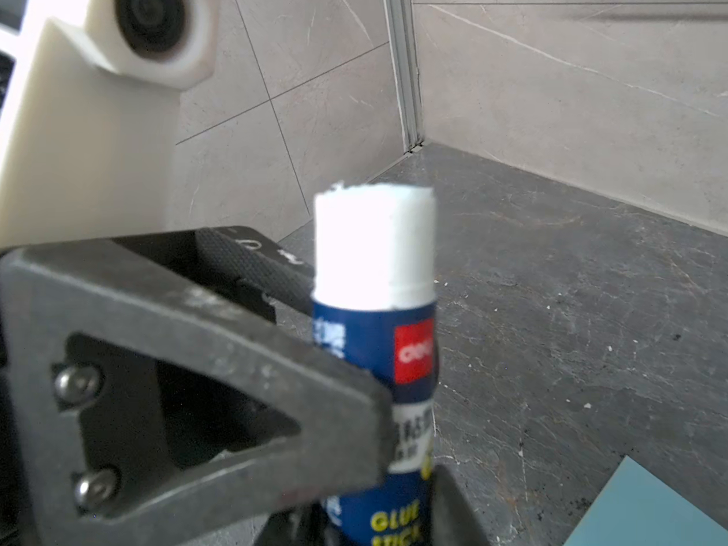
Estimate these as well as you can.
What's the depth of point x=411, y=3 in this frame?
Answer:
688 mm
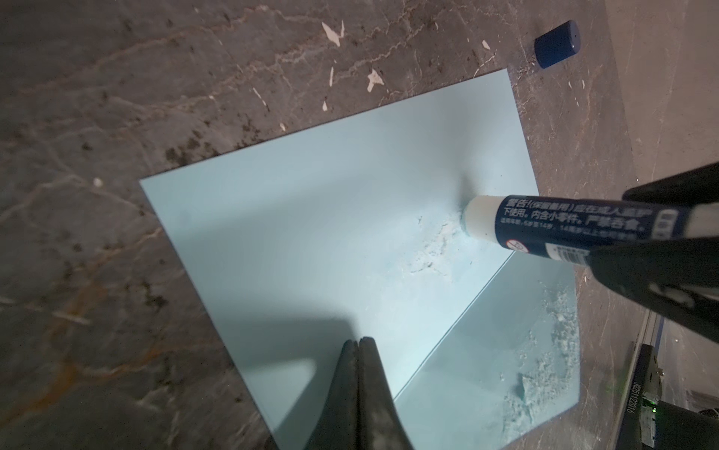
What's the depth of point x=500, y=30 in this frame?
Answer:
186 mm
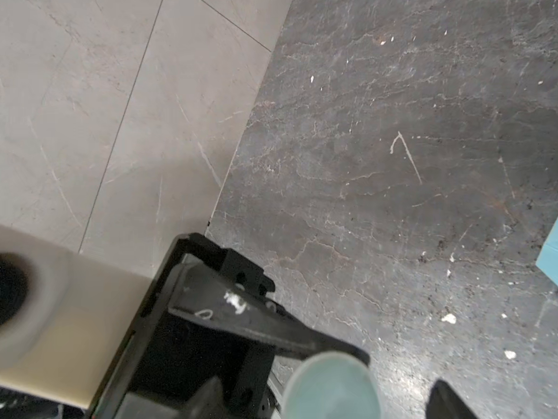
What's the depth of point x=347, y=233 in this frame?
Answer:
381 mm
